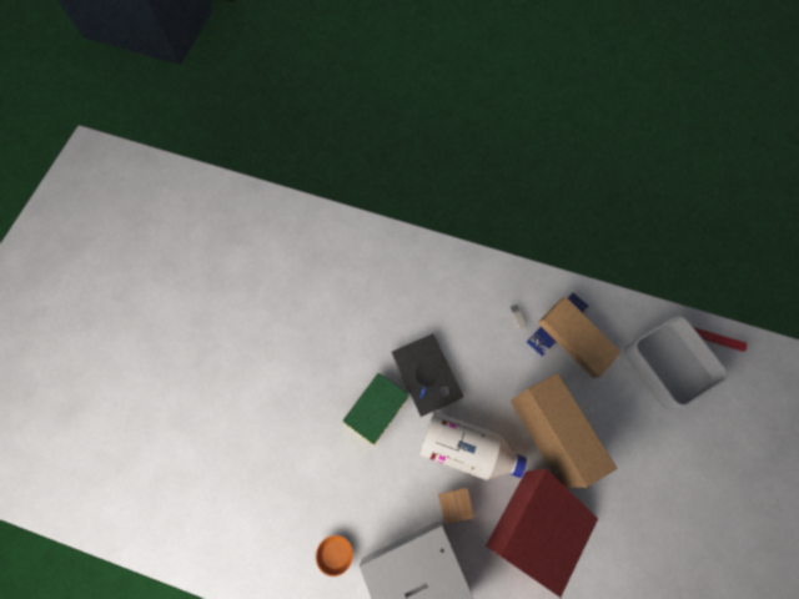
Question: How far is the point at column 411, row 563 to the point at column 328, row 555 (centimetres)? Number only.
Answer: 13.5

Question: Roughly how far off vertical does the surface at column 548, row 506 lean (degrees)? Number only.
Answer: 47

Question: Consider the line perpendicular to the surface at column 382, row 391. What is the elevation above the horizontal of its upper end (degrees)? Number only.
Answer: 90

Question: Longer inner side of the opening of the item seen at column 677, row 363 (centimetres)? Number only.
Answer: 10.9

